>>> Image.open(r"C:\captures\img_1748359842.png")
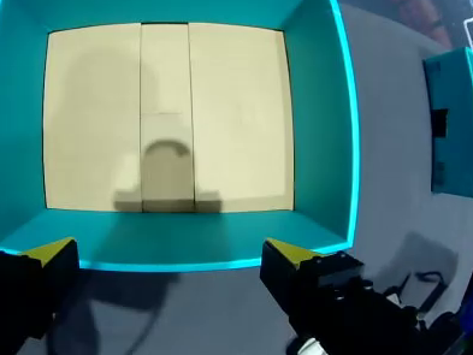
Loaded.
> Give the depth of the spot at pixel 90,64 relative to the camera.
around 27.8 cm
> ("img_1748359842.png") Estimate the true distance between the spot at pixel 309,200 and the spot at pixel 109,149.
around 27.0 cm
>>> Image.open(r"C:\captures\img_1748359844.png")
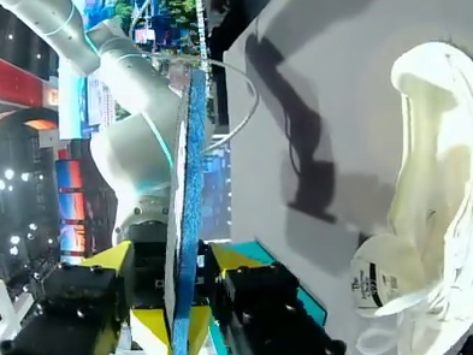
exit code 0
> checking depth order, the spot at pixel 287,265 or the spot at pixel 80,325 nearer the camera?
the spot at pixel 80,325
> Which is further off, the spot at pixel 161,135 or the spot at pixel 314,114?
the spot at pixel 314,114
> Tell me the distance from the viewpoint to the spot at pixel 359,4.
around 26.0 cm
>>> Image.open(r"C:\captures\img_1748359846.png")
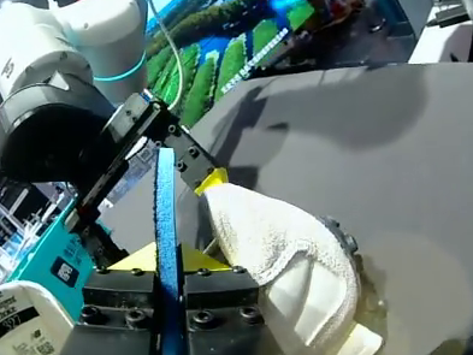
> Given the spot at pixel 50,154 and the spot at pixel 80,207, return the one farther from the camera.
the spot at pixel 80,207
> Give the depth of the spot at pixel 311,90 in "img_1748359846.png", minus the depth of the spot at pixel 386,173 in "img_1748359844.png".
11.7 cm
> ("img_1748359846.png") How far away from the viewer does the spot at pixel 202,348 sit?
around 5.9 cm
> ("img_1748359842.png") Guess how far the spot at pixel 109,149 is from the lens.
around 30.0 cm
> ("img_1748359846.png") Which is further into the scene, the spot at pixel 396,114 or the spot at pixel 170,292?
the spot at pixel 396,114
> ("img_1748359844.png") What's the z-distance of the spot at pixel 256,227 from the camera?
around 72.8 cm
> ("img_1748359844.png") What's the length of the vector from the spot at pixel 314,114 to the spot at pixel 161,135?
around 26.4 cm
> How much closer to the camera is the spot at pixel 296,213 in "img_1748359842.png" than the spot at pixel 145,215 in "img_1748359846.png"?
21.2 cm
